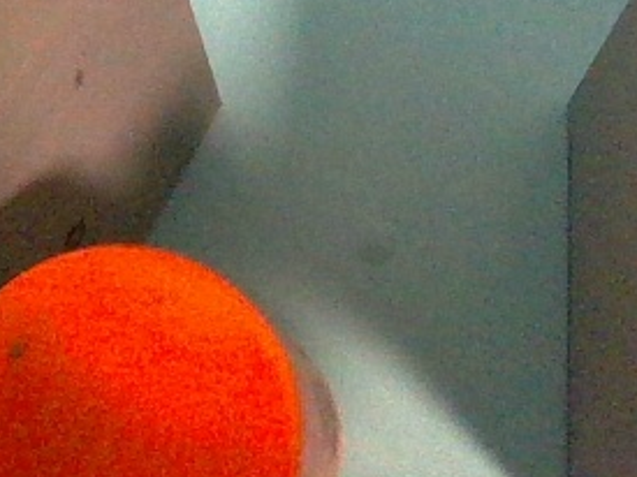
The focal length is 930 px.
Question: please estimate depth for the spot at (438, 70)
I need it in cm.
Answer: 22.0 centimeters

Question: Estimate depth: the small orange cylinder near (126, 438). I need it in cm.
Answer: 11.2 centimeters

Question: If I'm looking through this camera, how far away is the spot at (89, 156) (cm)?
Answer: 15.9 centimeters

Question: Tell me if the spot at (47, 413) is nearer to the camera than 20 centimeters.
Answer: Yes

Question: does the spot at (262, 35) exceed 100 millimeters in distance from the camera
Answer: Yes

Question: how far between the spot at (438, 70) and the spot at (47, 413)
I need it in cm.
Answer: 13.8 centimeters

